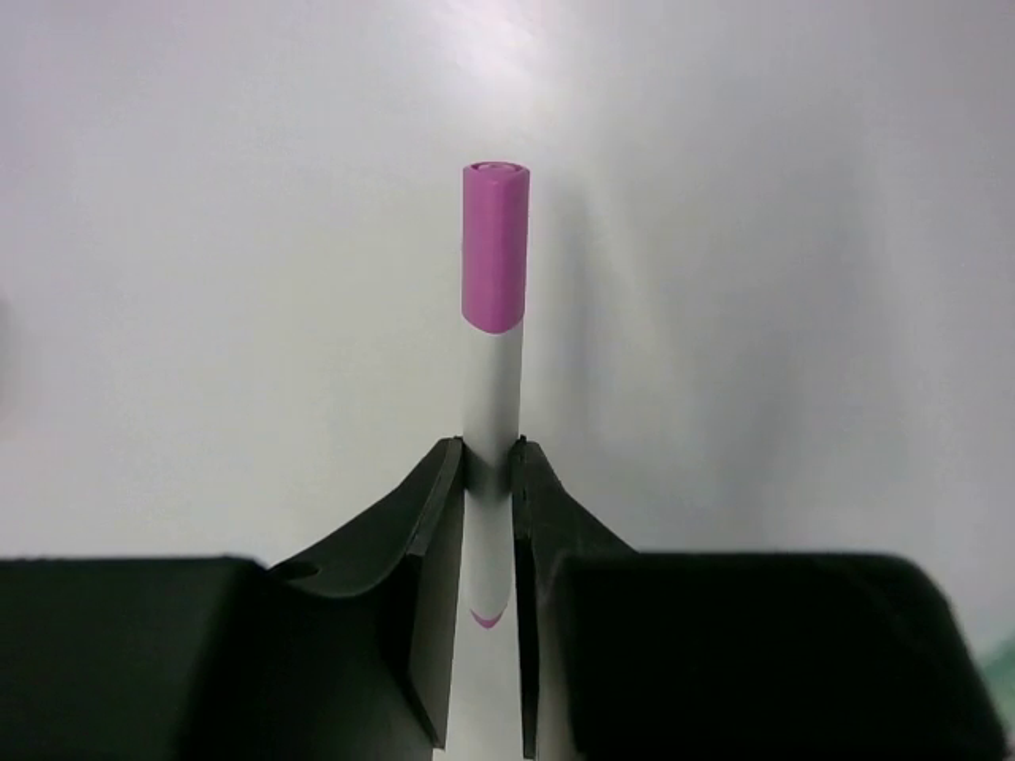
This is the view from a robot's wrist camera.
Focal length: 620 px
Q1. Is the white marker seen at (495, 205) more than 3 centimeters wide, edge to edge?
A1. nope

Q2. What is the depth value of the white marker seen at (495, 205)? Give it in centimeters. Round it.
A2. 11 centimeters

